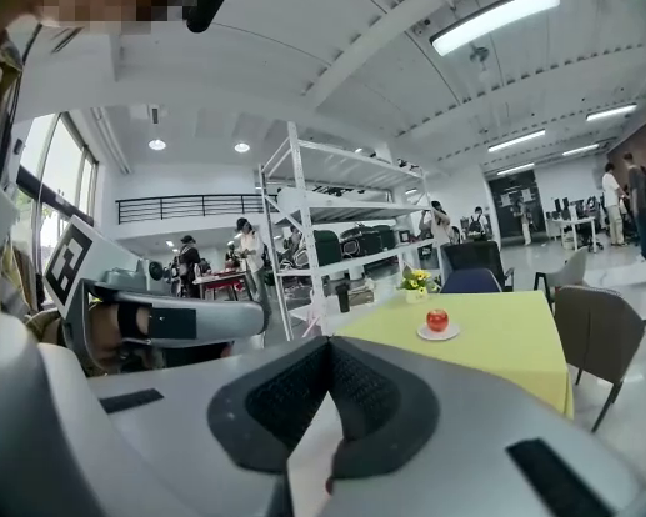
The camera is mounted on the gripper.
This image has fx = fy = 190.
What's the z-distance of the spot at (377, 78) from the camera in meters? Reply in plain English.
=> It's 1.56 m away.
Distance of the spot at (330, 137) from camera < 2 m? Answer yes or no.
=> No
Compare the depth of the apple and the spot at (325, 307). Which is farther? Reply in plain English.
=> The spot at (325, 307), I'd say.
